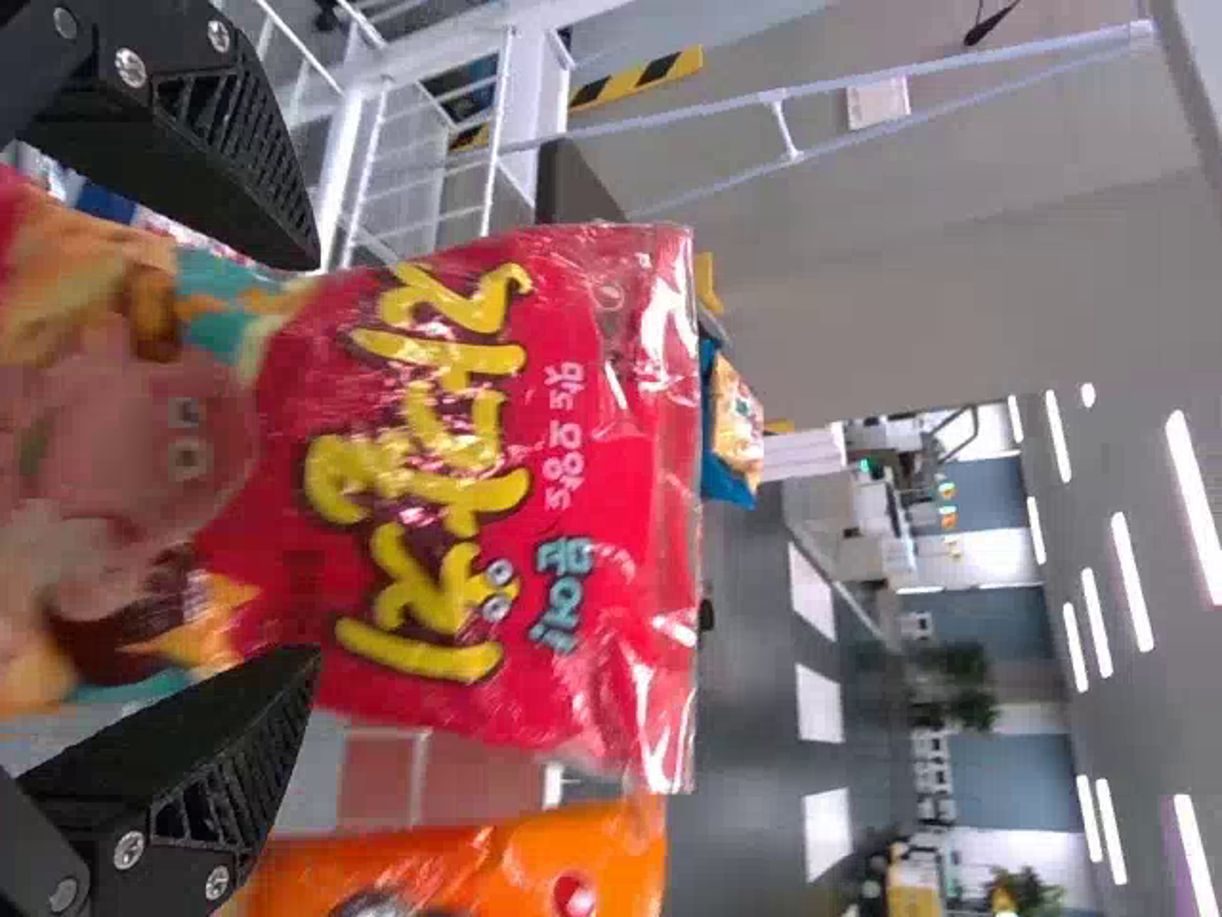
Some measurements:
The real width of the red bag located at (464, 514) is roughly 13 centimeters.
